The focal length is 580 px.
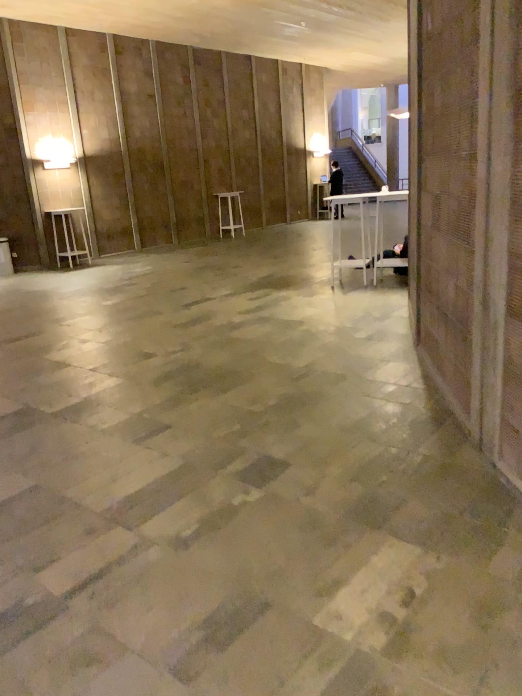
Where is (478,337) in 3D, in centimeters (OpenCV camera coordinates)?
(112, -2, 296)

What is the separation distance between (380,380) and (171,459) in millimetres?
1731

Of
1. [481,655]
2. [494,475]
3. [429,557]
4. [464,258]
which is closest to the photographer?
[481,655]

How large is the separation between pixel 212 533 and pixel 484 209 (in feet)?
6.46

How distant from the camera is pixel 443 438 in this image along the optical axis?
10.9 ft

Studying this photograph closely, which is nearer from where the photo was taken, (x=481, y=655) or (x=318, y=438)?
(x=481, y=655)

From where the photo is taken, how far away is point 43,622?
2133mm

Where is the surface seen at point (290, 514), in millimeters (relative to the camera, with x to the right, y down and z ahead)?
(145, 810, 2699)

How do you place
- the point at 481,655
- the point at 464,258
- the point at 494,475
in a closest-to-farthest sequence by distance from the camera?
the point at 481,655 < the point at 494,475 < the point at 464,258

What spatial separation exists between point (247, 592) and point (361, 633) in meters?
0.46

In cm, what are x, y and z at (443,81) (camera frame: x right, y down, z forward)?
(107, -151, 338)

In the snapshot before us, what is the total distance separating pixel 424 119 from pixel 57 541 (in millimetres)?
3179

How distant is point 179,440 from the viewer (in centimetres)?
355

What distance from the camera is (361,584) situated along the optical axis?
2.20 meters

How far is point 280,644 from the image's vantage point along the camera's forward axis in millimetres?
1950

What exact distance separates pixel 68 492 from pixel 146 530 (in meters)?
0.63

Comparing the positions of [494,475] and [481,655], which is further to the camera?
[494,475]

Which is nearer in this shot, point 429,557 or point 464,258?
point 429,557

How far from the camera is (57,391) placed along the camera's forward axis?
4.53 metres

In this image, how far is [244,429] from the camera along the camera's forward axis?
364 centimetres

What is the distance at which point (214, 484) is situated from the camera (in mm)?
3012

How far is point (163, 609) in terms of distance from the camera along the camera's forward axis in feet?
7.07

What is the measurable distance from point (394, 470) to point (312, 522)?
617 mm
